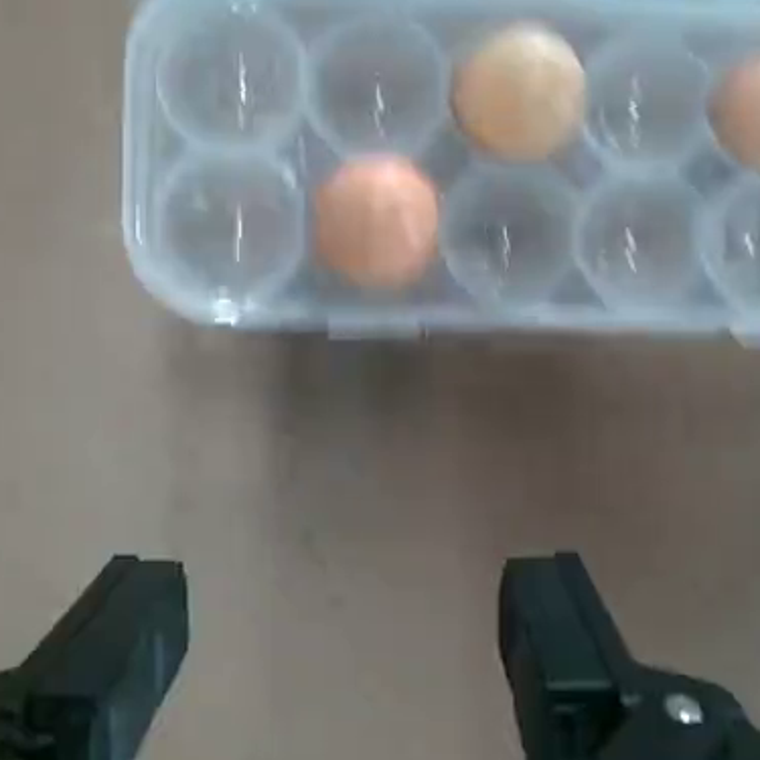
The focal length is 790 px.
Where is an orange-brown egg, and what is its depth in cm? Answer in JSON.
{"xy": [377, 207], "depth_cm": 24.0}
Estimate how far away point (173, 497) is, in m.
0.283
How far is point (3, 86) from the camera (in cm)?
26.7
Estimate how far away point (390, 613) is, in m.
0.297
